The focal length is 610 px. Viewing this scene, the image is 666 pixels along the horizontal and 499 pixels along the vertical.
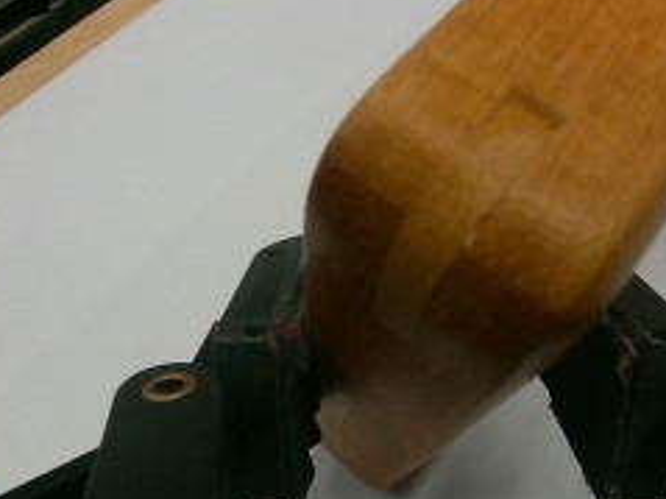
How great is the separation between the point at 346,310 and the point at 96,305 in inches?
6.56

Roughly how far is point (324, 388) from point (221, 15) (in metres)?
0.282

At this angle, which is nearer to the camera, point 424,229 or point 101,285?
point 424,229

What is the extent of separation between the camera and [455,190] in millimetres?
52

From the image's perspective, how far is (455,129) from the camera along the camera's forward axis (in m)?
0.053

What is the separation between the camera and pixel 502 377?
2.34 inches

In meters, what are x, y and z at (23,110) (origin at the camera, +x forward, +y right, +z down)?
(0.322, -0.157, -0.071)

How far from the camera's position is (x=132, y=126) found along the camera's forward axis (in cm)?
27.9

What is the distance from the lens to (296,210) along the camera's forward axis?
0.214 m

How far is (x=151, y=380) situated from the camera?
0.074 meters

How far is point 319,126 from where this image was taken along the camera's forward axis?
240 mm

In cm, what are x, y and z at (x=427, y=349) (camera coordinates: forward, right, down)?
(6.1, 1.0, 1.0)

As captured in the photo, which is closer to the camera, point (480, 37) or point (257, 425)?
point (480, 37)

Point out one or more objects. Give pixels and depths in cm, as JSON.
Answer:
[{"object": "wooden bar", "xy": [508, 171], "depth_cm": 5.1}]

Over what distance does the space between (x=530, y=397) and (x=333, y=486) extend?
54 mm

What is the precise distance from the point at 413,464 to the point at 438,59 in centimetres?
6.9

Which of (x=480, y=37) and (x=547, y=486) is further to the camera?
(x=547, y=486)

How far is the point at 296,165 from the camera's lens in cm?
22.9
